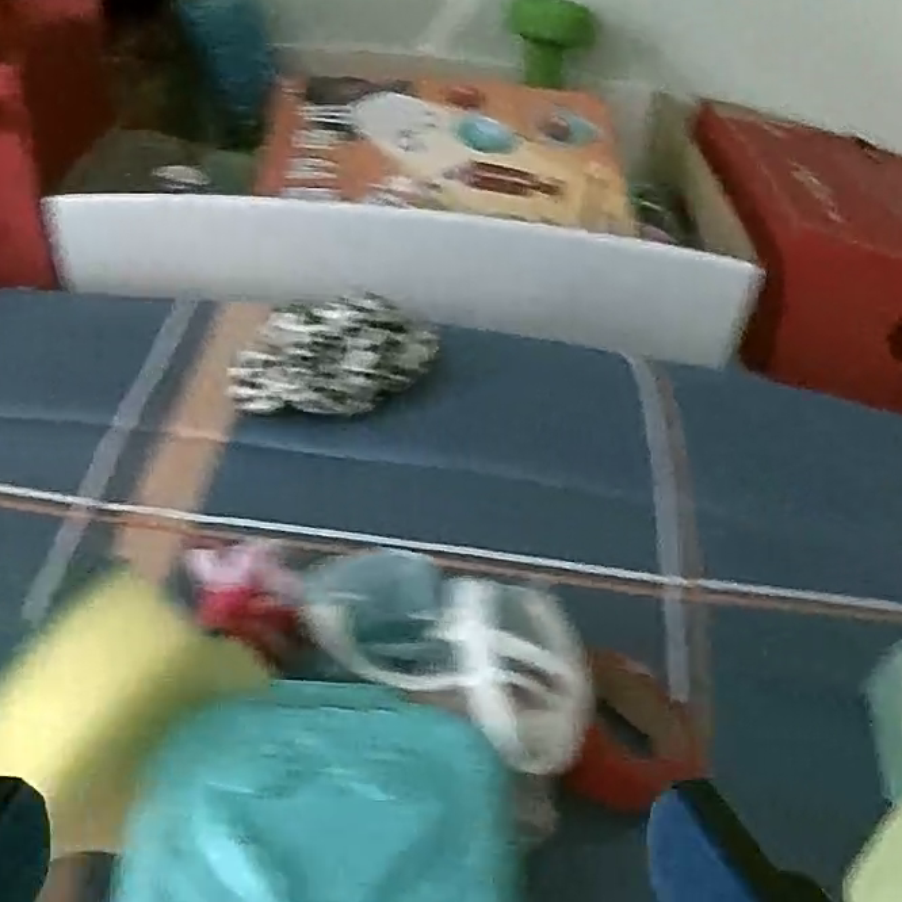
Q: Would a line sliding down from the top of the photo reach the yellow sponge before the teal pouch?
A: Yes
Q: Pushing it away from the image centre, which direction does the yellow sponge go: left or right?
A: Left
Q: To set a block down between the yellow sponge and the teal pouch in the image, which side of the teal pouch should it go on, left or right?
A: Left
Q: If fog creeps into the image from the bottom edge, which of the yellow sponge or the teal pouch is swallowed first?
A: The teal pouch
